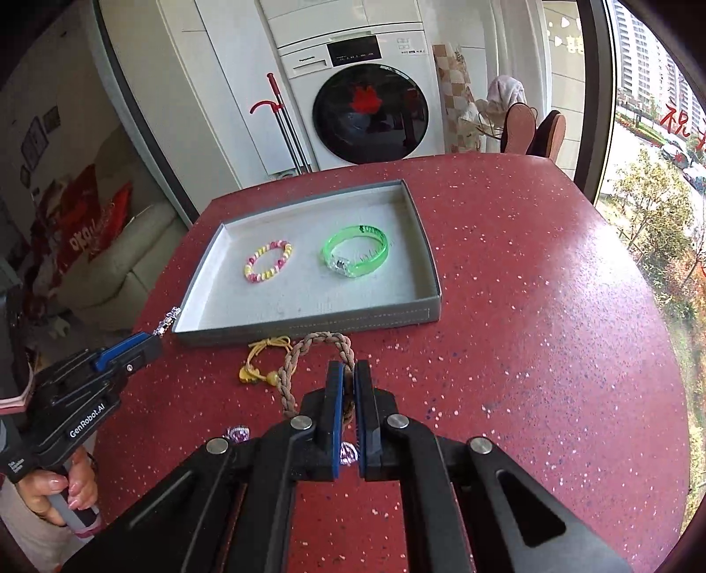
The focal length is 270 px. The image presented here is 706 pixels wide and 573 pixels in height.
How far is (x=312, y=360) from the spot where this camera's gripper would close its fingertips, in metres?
0.12

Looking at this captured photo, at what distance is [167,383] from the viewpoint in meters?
0.27

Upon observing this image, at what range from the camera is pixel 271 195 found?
19.27 inches

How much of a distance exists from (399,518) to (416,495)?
155 mm

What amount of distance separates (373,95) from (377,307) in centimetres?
107.7

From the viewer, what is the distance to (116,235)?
0.98m

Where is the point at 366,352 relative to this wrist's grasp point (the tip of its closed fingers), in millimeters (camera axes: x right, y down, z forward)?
(17, 10, 112)

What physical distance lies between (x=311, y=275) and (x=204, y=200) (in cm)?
98.8

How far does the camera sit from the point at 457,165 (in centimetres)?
40.9

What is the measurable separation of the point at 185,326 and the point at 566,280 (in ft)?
1.47

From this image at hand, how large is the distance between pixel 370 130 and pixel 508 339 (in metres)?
1.12

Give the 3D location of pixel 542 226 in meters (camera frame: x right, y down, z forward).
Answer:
(0.260, -0.098, 0.278)

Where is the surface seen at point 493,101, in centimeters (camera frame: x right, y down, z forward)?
(51.6, -69.6, 64.3)

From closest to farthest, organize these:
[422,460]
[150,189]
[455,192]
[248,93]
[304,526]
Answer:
1. [422,460]
2. [304,526]
3. [455,192]
4. [248,93]
5. [150,189]

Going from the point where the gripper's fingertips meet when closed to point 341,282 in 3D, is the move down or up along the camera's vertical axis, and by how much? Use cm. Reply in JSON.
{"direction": "up", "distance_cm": 5.6}

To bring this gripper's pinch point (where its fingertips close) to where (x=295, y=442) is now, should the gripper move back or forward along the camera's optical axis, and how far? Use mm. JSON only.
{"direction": "back", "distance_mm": 62}

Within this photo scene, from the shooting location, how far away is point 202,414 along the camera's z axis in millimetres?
235

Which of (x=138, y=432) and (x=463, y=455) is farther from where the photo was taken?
(x=138, y=432)

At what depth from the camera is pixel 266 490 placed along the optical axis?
0.157 feet

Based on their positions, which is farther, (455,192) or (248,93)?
(248,93)

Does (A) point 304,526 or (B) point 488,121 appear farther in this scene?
(B) point 488,121

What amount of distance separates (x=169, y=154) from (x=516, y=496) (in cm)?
124.6

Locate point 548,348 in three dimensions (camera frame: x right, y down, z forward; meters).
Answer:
(0.183, 0.043, 0.192)

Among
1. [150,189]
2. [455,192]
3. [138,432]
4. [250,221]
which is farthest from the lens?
[150,189]

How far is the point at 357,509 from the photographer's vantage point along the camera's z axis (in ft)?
0.52

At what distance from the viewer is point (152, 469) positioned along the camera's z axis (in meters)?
0.20

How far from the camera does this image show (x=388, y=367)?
0.23 meters
